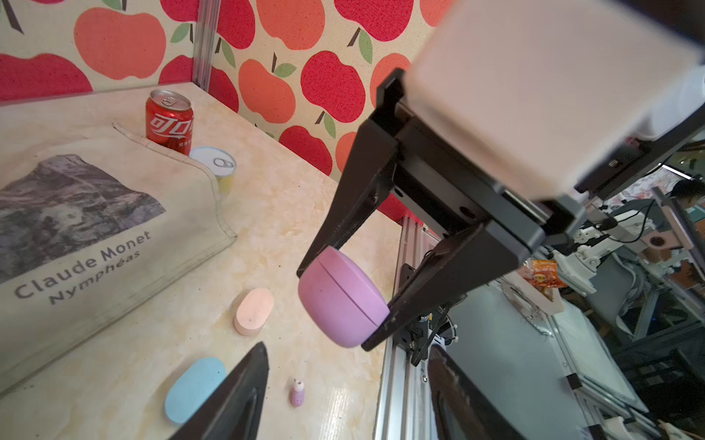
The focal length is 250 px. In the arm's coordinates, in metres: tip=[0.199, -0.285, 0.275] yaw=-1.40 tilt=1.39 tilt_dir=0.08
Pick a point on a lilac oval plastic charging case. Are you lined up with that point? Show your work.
Lilac oval plastic charging case: pixel (343, 303)
Going straight down, the gripper lands at: (348, 354)
Error right in the image ≈ -0.007 m
Error up in the image ≈ 0.013 m
Image right, in the arm's axes = (cos(yaw), sin(yaw)) = (cos(-1.40), sin(-1.40)) = (0.170, -0.985)
Image up, in the arm's axes = (-sin(yaw), cos(yaw)) = (0.985, 0.170)
Move = error right * image right + error up * image up = -0.007 * (0.170, -0.985) + 0.013 * (0.985, 0.170) = (0.012, 0.009) m
Target = tip + move = (0.199, -0.285) + (0.012, 0.009) = (0.211, -0.276) m
Distance to move = sqrt(0.012^2 + 0.009^2) = 0.015 m
Lined up (within 0.02 m)? 0.015 < 0.02, so yes
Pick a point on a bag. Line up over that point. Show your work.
Bag: pixel (111, 220)
Going straight down, the gripper lands at: (348, 354)
Error right in the image ≈ -0.199 m
Error up in the image ≈ 0.165 m
Image right, in the arm's axes = (cos(yaw), sin(yaw)) = (cos(-1.40), sin(-1.40)) = (0.170, -0.985)
Image up, in the arm's axes = (-sin(yaw), cos(yaw)) = (0.985, 0.170)
Move = error right * image right + error up * image up = -0.199 * (0.170, -0.985) + 0.165 * (0.985, 0.170) = (0.129, 0.224) m
Target = tip + move = (0.199, -0.285) + (0.129, 0.224) = (0.328, -0.061) m
Distance to move = sqrt(0.129^2 + 0.224^2) = 0.258 m
Already lined up (within 0.02 m)? 0.258 >= 0.02, so no
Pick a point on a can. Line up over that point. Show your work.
Can: pixel (170, 112)
Going straight down, the gripper lands at: (348, 354)
Error right in the image ≈ -0.238 m
Error up in the image ≈ 0.353 m
Image right, in the arm's axes = (cos(yaw), sin(yaw)) = (cos(-1.40), sin(-1.40)) = (0.170, -0.985)
Image up, in the arm's axes = (-sin(yaw), cos(yaw)) = (0.985, 0.170)
Move = error right * image right + error up * image up = -0.238 * (0.170, -0.985) + 0.353 * (0.985, 0.170) = (0.307, 0.294) m
Target = tip + move = (0.199, -0.285) + (0.307, 0.294) = (0.506, 0.009) m
Distance to move = sqrt(0.307^2 + 0.294^2) = 0.425 m
Already lined up (within 0.02 m)? 0.425 >= 0.02, so no
